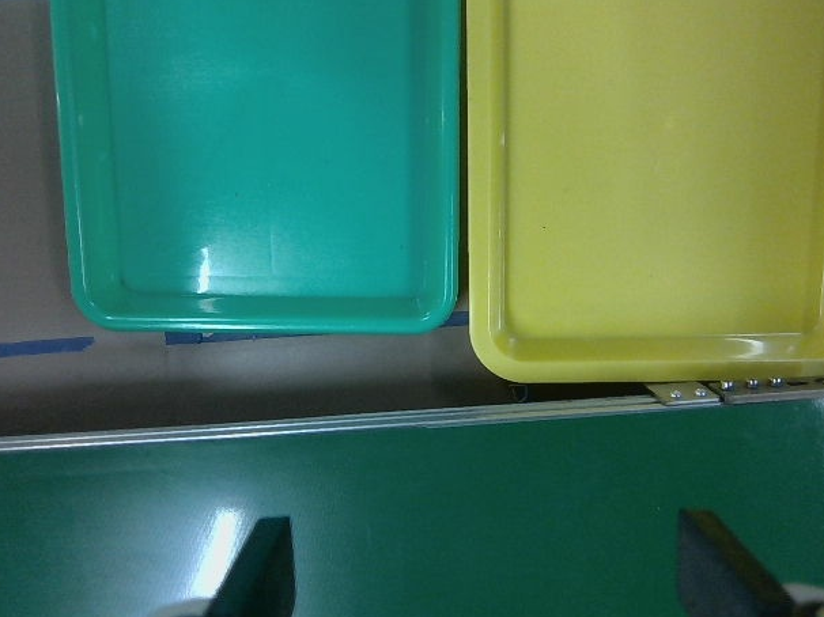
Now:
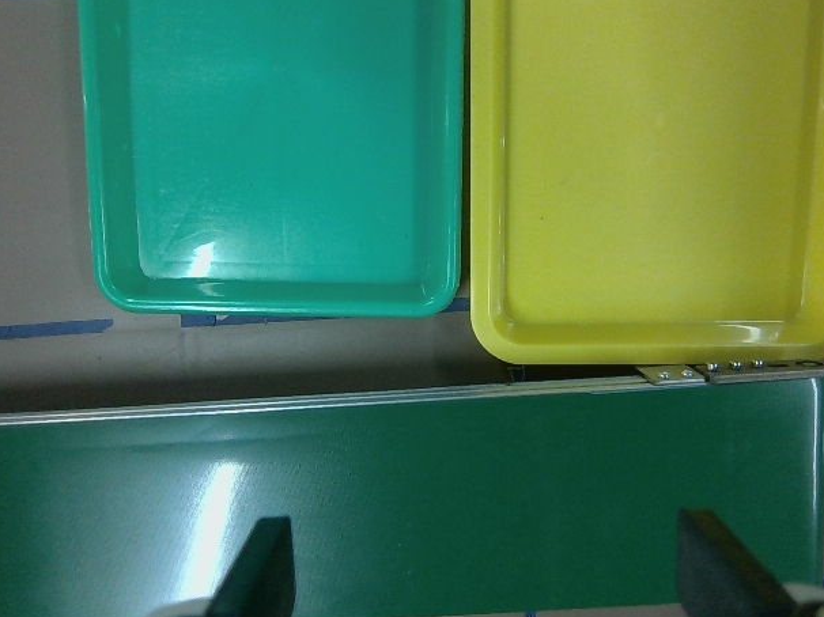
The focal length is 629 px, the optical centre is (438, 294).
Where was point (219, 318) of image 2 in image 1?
[205, 336]
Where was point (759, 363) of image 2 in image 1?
[777, 381]
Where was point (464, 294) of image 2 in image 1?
[462, 308]
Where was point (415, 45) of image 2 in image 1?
[409, 45]
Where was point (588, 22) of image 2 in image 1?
[592, 19]
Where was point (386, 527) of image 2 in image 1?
[383, 558]
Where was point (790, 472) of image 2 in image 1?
[811, 496]
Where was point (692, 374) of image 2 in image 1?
[706, 393]
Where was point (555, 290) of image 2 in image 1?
[559, 303]
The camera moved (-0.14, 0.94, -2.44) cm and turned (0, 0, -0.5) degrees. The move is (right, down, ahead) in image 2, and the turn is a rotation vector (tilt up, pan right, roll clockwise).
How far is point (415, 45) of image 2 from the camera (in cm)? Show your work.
Same point in image 1: (409, 45)
Lens distortion: small
With the camera's turn undone = (409, 45) rotated by (0, 0, 0.5) degrees = (411, 45)
Shift in x = 411 - 415 = -4 px, too small to triangulate
Depth ≈ 43.4 cm
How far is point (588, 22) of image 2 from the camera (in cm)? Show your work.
Same point in image 1: (592, 19)
Lens distortion: small
With the camera's turn undone = (592, 19) rotated by (0, 0, 0.5) degrees = (594, 20)
Shift in x = 594 - 588 = 6 px, too small to triangulate
Depth ≈ 42.9 cm
